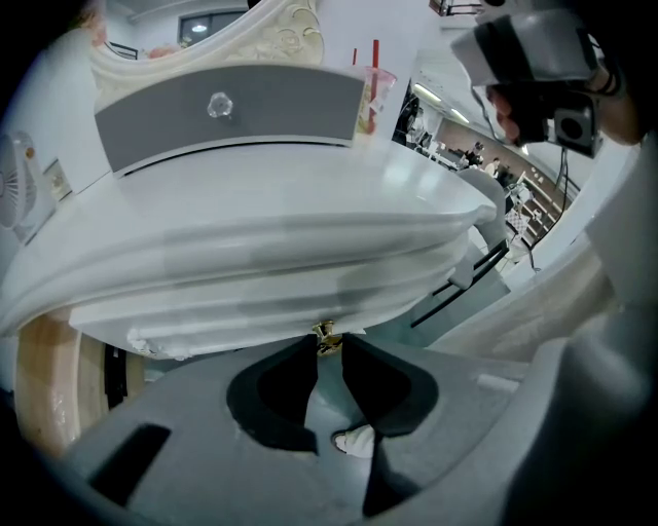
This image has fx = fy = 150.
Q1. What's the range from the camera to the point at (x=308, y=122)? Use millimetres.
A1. About 110 millimetres from the camera.

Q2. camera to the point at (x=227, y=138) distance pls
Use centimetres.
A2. 9.5 centimetres or so.

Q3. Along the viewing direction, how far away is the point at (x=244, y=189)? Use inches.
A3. Depth: 2.5 inches.

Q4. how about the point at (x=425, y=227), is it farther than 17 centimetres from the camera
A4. No

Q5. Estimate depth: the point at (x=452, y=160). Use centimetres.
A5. 329.6 centimetres, roughly.

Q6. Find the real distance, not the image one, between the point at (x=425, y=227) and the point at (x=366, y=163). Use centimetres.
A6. About 8.0 centimetres apart.

